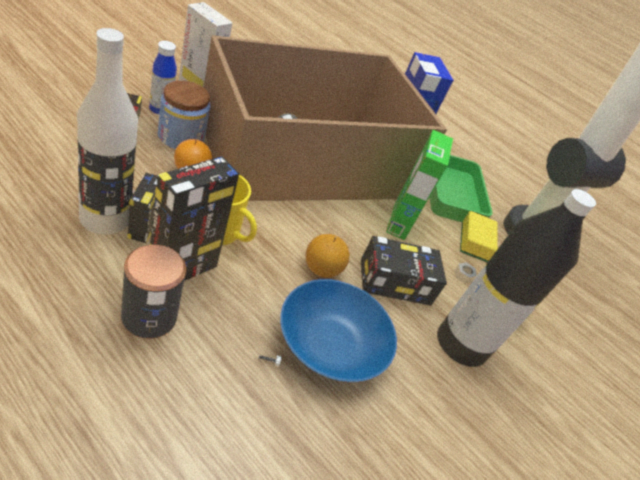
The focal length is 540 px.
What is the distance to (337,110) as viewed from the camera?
3.931ft

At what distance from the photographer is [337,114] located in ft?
3.959

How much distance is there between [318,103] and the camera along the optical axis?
1.167 m

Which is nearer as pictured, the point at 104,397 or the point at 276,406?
the point at 104,397

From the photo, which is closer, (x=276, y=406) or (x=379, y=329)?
(x=276, y=406)

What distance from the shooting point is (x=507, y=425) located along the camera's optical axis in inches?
30.90

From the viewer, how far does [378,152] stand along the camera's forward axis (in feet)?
3.194

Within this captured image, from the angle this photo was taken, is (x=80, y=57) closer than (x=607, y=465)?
No

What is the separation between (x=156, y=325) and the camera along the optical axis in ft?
2.260

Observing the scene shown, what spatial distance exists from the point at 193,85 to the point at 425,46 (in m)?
0.956

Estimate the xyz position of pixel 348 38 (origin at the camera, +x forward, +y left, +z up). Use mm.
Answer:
(1569, -81, 579)

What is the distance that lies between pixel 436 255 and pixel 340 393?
0.297 meters

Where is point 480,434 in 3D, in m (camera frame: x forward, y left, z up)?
(0.761, -0.221, -0.269)

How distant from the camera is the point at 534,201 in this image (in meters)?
1.081

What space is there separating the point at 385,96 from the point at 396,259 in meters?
0.436

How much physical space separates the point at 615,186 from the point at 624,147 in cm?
25.6

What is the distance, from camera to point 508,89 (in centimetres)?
163.8
